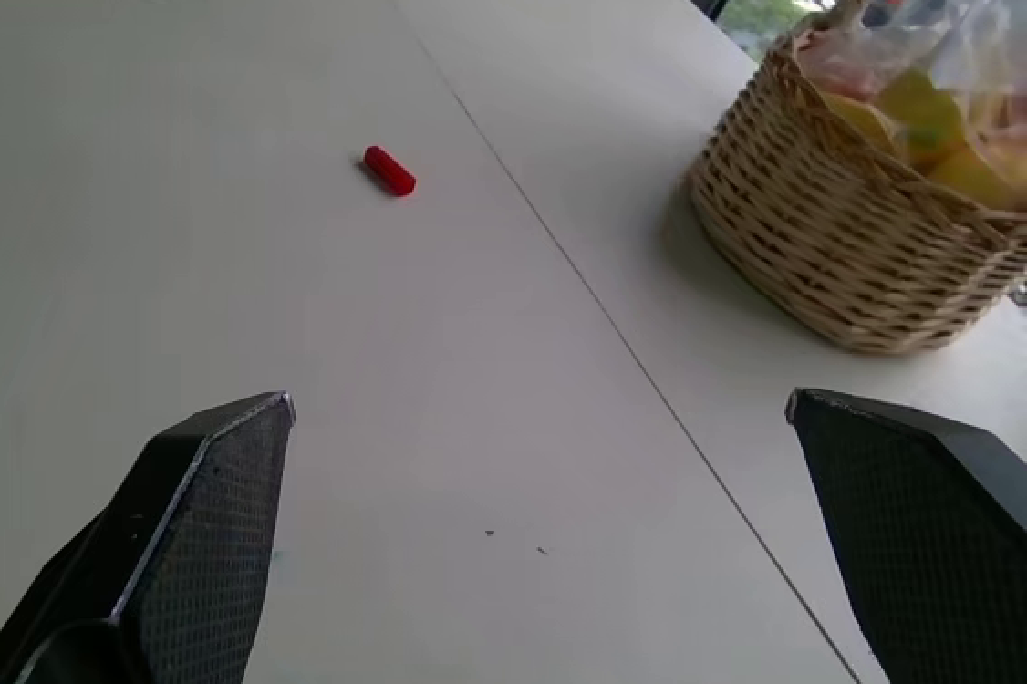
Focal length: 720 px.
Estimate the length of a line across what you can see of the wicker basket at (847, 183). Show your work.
Physical size ≈ 21.4 cm
Opposite edges: (783, 38), (922, 350)
Size in pixels = √((922 − 783)² + (350 − 38)²) = 342 px
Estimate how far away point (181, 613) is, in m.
0.07
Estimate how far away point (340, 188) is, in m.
0.39
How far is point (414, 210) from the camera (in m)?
0.41
